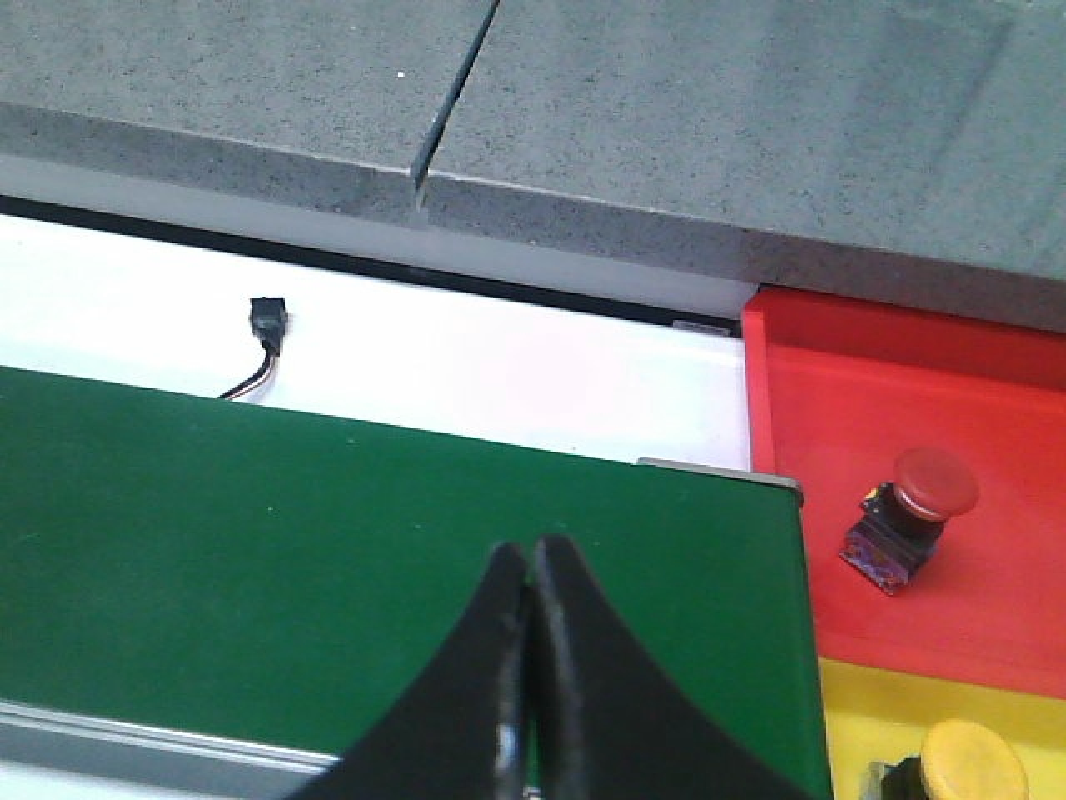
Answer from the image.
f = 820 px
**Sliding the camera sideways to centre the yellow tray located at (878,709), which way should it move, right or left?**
right

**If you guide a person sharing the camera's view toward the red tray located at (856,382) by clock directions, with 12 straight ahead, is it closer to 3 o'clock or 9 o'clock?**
3 o'clock

